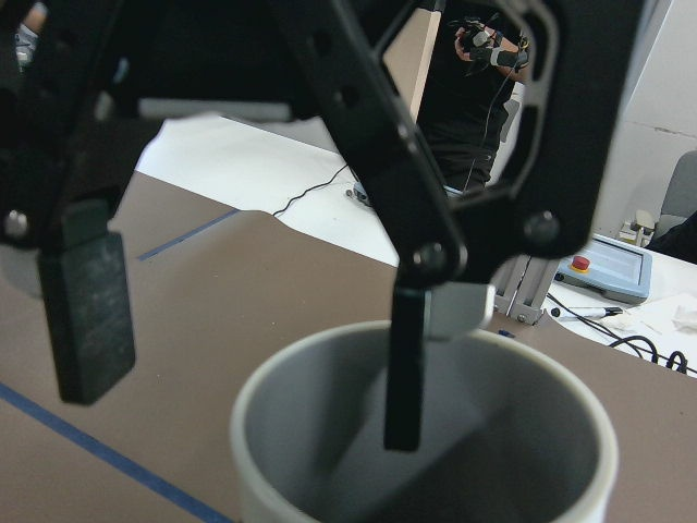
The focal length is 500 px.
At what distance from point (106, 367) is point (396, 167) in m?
0.09

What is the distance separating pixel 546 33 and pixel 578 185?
2.8cm

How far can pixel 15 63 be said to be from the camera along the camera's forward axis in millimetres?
111

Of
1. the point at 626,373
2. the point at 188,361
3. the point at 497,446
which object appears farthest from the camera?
the point at 626,373

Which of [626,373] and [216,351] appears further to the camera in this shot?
[626,373]

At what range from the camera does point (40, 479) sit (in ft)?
1.07

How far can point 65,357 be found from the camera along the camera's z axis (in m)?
0.12

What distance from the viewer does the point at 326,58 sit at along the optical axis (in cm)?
9.2

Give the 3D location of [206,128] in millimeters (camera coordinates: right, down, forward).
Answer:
(-401, -369, 1408)

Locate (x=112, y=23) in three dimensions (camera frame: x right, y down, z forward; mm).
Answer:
(-46, -46, 97)

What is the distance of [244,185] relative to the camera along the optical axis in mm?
1094

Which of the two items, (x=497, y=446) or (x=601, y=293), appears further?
(x=601, y=293)

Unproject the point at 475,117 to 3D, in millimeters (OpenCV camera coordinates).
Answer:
(375, -427, 1507)

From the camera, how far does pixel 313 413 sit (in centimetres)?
14.1

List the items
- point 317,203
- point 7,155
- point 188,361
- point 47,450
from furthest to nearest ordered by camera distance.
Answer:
point 317,203
point 188,361
point 47,450
point 7,155

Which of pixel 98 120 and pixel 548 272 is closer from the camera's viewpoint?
pixel 98 120

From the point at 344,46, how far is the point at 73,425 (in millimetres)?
377

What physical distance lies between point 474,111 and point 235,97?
1508mm

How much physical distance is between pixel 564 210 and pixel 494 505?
0.303 ft

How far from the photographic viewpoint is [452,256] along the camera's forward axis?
0.10 m

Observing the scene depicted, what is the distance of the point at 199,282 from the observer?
1.823ft

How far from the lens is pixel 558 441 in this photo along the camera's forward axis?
0.12m

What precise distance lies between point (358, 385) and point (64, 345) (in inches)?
3.05
